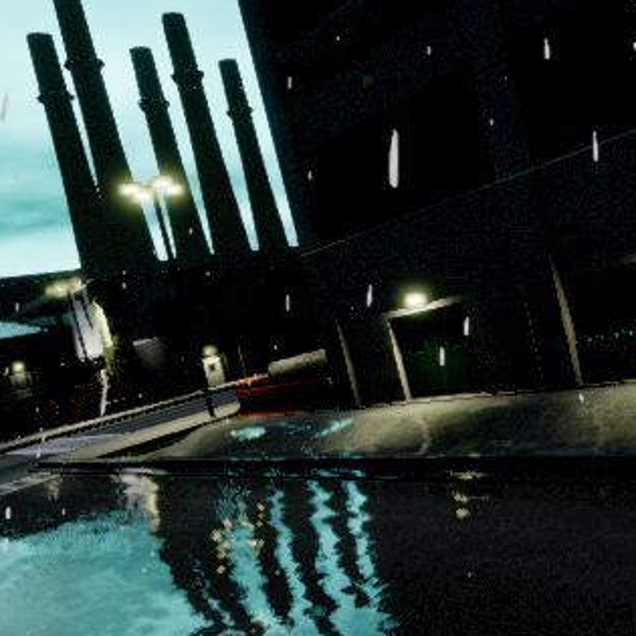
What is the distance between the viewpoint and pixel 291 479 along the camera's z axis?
43.5 feet

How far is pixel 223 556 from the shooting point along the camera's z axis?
31.0 ft

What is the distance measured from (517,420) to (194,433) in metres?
16.5

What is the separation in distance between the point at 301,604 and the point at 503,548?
7.38 ft

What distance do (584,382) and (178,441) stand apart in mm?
17550

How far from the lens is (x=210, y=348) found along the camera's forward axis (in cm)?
5663

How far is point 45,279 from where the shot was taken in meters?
79.2

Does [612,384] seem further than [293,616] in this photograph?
Yes

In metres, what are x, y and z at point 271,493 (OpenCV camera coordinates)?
(-0.79, 3.37, 12.51)

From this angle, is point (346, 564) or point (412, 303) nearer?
point (346, 564)

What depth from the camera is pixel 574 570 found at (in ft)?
18.7

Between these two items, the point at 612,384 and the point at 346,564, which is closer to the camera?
the point at 346,564

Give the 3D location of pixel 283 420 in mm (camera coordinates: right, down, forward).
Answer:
(-987, 3562, 22393)

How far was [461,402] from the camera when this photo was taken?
1638 cm

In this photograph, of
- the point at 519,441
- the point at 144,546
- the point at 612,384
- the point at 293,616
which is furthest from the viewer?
the point at 612,384

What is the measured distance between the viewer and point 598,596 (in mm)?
5101

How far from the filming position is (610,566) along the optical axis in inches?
219

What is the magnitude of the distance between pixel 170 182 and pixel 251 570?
2189 cm

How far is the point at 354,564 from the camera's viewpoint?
760 centimetres

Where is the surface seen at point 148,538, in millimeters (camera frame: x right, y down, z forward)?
(-2792, 3834, 11734)

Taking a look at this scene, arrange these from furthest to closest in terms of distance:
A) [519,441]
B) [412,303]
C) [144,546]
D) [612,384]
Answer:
[412,303] → [612,384] → [519,441] → [144,546]

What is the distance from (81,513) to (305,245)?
9.79 m

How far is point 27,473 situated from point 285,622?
935 inches
